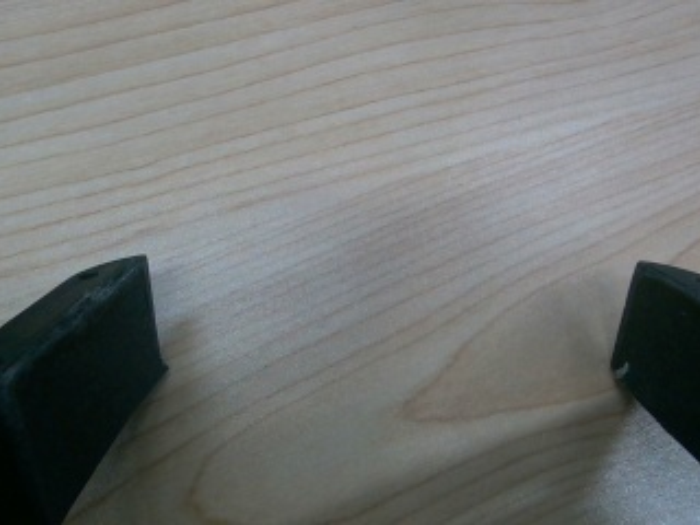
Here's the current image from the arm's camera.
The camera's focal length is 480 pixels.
Q: Please report the distance between the lens and the point at <425, 357>. Measure in inches. Roughly is fine.
A: 4 in.
Q: Tell me the distance from the viewpoint to the point at <589, 189>. Measure in inches. Roughly is fine.
A: 5 in.
Q: So how far is the point at <589, 189> from the point at <178, 141> in inches? Roughly is fine.
A: 4 in.
Q: What depth would a depth sensor at the camera report for the point at <114, 313> in inches? Roughly is fine.
A: 3 in.
Q: How far away from the viewer does the point at <230, 272> sit in inches? Roughly is fine.
A: 4 in.
Q: Measure the straight-line distance from the point at <114, 313> to the point at <611, 110>. Measure in inches. Roughly is fine.
A: 5 in.
Q: please estimate depth for the point at <178, 141>
Measure in inches. Roughly is fine.
A: 5 in.
Q: Compute the depth of the point at <611, 110> in camera coordinates. Measure in inches. Roughly is fine.
A: 5 in.
